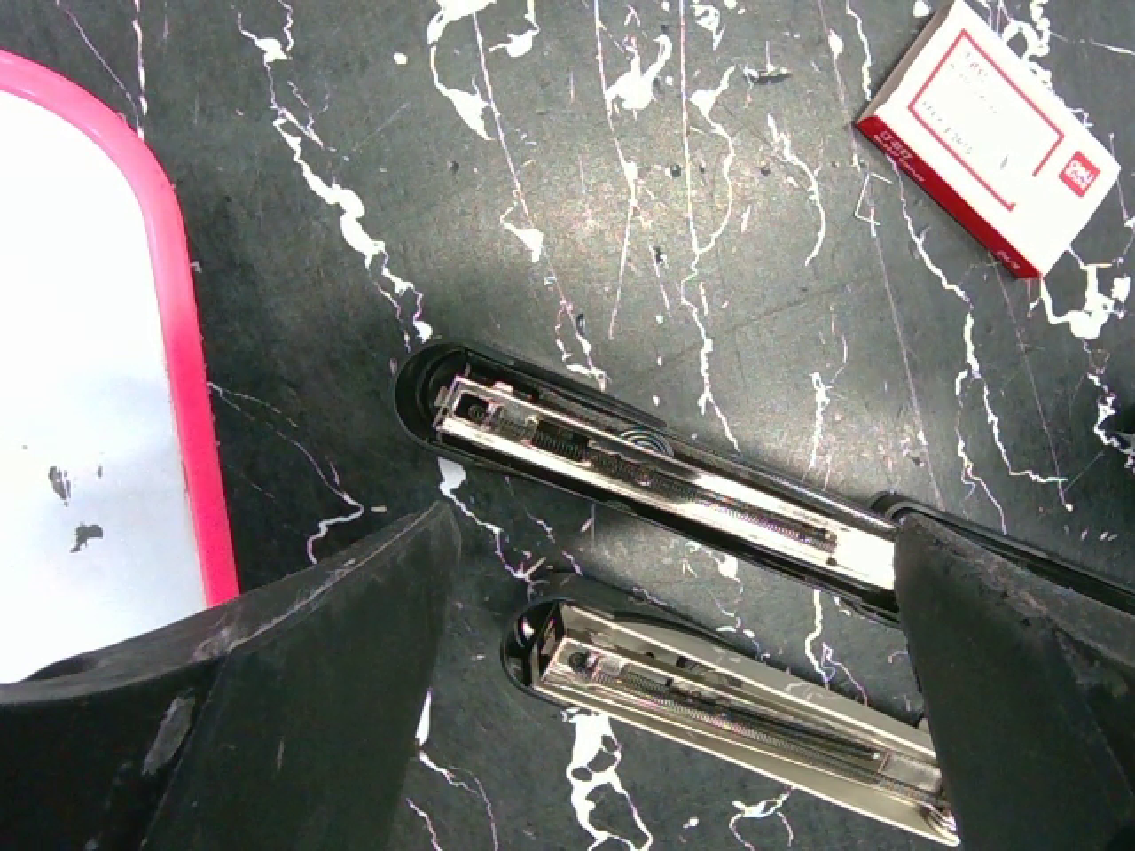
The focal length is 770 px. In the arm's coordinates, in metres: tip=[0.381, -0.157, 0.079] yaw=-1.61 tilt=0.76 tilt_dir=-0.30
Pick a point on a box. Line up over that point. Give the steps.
Box: pixel (963, 119)
Spot straight below the gripper: (631, 480)
Gap right in the picture: about 0.091 m
Gap up in the picture: about 0.092 m
Picture right, in the arm's axes = (cos(yaw), sin(yaw)) = (cos(-1.61), sin(-1.61)) = (-0.039, -0.999)
Picture up, in the arm's axes = (-sin(yaw), cos(yaw)) = (0.999, -0.039)
Move = gap right * picture right + gap up * picture up = 0.091 * (-0.039, -0.999) + 0.092 * (0.999, -0.039) = (0.088, -0.094) m
Target = tip + move = (0.381, -0.157) + (0.088, -0.094) = (0.469, -0.251) m
Length of the move = sqrt(0.088^2 + (-0.094)^2) = 0.129 m
Lined up already (within 0.02 m)? 0.129 >= 0.02, so no
